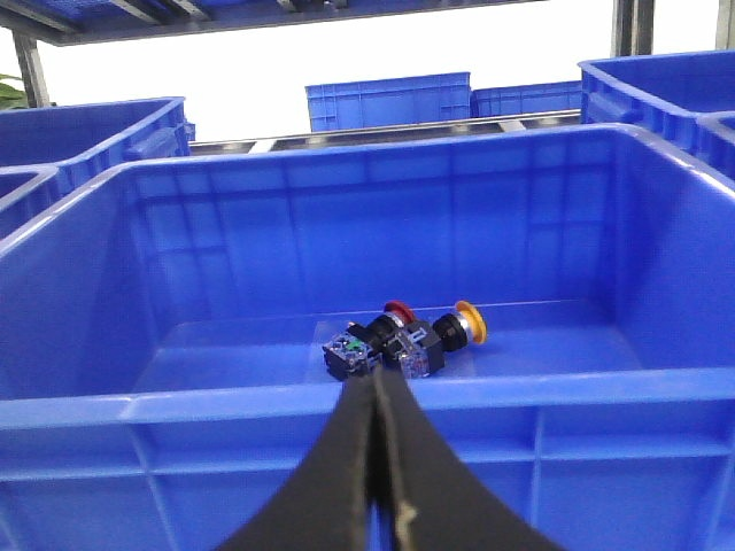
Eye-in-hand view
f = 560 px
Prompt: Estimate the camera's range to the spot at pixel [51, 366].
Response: 36.0 centimeters.

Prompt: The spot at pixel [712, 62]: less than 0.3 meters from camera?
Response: No.

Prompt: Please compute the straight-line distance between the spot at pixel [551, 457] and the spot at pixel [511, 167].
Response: 31.4 centimeters.

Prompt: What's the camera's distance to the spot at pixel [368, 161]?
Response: 46.8 centimeters.

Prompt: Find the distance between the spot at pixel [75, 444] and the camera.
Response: 20.1 centimeters.

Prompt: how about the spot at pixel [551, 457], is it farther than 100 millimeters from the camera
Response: Yes.

